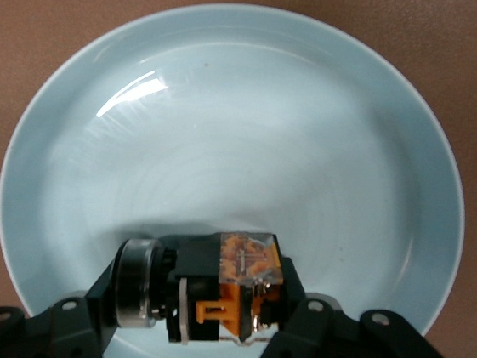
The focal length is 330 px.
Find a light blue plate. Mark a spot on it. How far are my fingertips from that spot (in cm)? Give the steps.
Where the fingertips would meet: pixel (202, 282), depth ≈ 16.4 cm
Light blue plate: pixel (206, 119), depth ≈ 13.4 cm
Forward = object depth - fingertip depth = 13.4 - 16.4 = -3.0 cm
Right of the fingertips ≈ 0.4 cm
Down from the fingertips ≈ -7.8 cm
Straight-line distance = √(forward² + right² + down²) = √((-3.0)² + 0.4² + (-7.8)²) = 8.4 cm
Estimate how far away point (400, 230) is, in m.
0.14
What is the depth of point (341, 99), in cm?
12.5
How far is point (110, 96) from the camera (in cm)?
13.1
